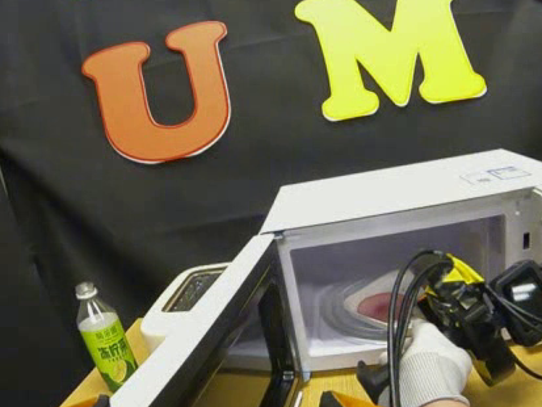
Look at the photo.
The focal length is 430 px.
the green bottle at (104, 336) distance from viewpoint (cm): 47.6
the white plate at (366, 307) depth estimate (cm): 56.3
sensor-to-point (474, 117) distance (cm): 72.8
nearer the camera, point (344, 263) or point (272, 20): point (344, 263)
depth reading for point (13, 108) (cm): 73.6
